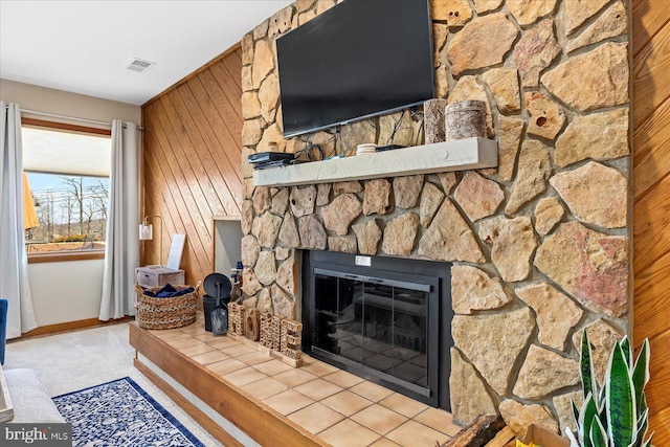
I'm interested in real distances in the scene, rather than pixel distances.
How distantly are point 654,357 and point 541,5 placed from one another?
1.32 metres

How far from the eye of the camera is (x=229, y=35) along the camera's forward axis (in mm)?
3037

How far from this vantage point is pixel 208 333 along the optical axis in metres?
3.08

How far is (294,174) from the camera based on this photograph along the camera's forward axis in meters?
2.34

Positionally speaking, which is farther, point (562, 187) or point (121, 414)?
point (121, 414)

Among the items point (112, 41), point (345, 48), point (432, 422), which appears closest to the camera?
point (432, 422)

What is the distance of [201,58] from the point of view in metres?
3.46

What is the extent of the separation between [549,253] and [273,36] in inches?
86.6

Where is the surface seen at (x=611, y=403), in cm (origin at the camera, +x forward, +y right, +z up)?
(115, 78, -51)

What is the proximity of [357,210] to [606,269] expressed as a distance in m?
1.17

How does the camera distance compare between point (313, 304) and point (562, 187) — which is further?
point (313, 304)

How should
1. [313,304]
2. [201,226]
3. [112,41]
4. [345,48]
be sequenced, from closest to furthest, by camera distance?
1. [345,48]
2. [313,304]
3. [112,41]
4. [201,226]

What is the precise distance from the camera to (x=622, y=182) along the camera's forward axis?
4.42ft

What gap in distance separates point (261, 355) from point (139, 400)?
34.3 inches

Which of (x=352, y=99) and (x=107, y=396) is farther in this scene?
(x=107, y=396)

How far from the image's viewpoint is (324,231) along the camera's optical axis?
7.89 feet

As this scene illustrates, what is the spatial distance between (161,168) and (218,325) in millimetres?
2238

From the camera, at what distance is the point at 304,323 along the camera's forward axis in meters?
2.64

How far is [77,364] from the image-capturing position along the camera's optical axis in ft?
11.0

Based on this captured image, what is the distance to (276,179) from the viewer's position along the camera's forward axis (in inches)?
97.4

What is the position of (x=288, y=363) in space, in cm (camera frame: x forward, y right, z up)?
(246, -28, -85)

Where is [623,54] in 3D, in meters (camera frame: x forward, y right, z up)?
(1.35, 0.96, 0.56)

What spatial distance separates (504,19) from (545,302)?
44.4 inches
